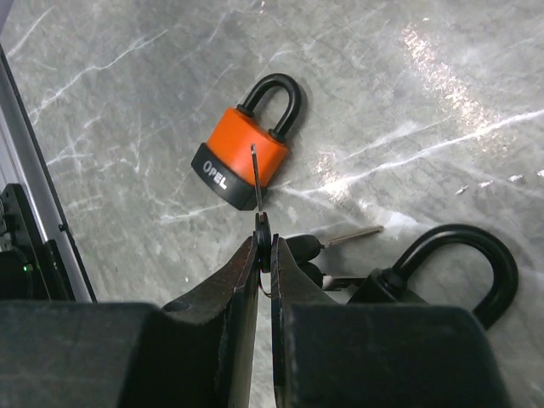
1. How long would a straight line from the loose key @ (353, 235) to the black padlock @ (442, 272) be (cm)?
4.3 cm
2. How long would a straight line from the surface at (515, 330) to the surface at (89, 296) be (cm)?
33.4 cm
3. How long would a straight line from the surface at (127, 48) to the surface at (116, 15) be (cm)?
3.0 cm
4. How long would a straight line from the surface at (290, 298) to the surface at (324, 206) be (cm)?
10.2 cm
5. Depth to the loose key @ (353, 235), please. I need it in cm.
16.8 cm
6. How far off is the black padlock @ (442, 272) from whoever took this picture (cm)?
14.9 cm
7. In this photo, does the surface at (89, 296) lie less than 60 cm from the point the shot was taken from? Answer yes or no.
yes
8. Which one is less deep in the scene, the surface at (324, 206) or the surface at (515, 330)?
the surface at (515, 330)
